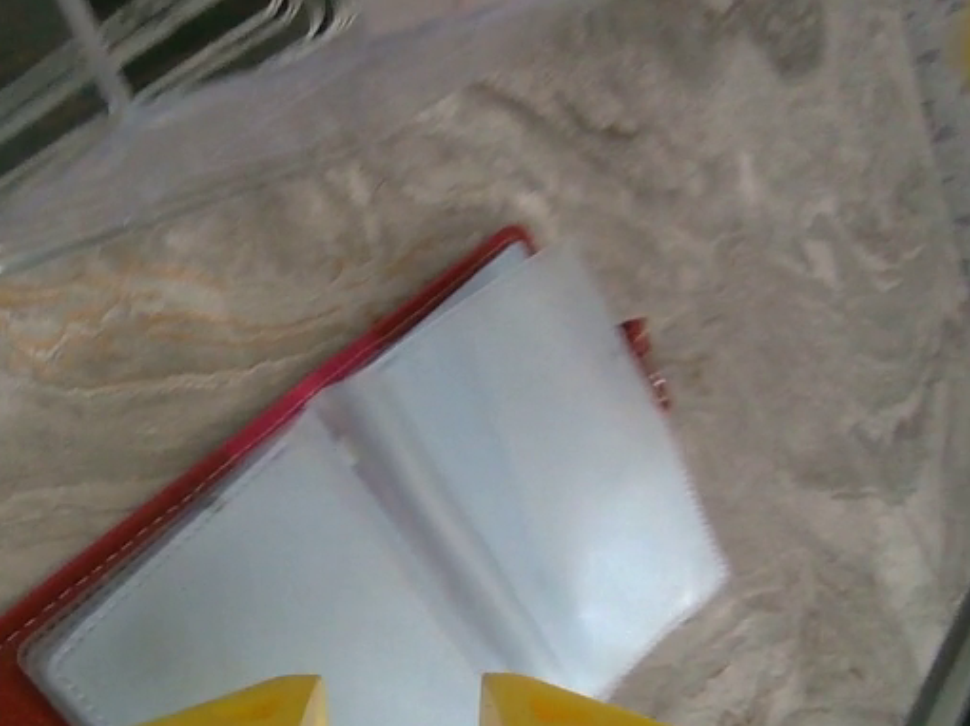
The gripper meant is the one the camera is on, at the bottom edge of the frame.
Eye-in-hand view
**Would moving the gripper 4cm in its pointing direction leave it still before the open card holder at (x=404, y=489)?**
Yes

